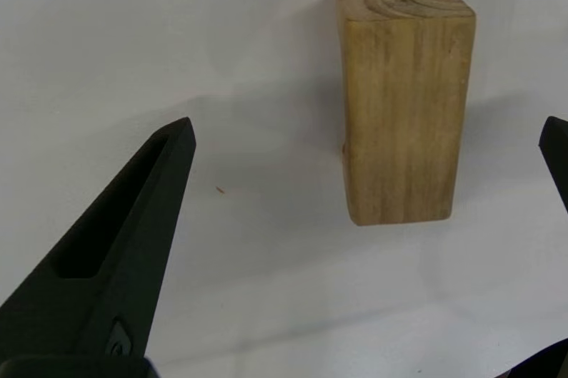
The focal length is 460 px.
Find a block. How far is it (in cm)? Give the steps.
Location: (405, 23)
Edges: (345, 106), (465, 101)
Apparent size = sqrt((465 - 345)**2 + (106 - 101)**2) = 120 px
Actual size ~ 2.8 cm
Depth = focal length * actual size / apparent size = 460 * 2.8 / 120 = 10.7 cm
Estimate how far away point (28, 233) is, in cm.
15.8
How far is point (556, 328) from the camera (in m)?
0.218
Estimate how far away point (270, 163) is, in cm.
15.2
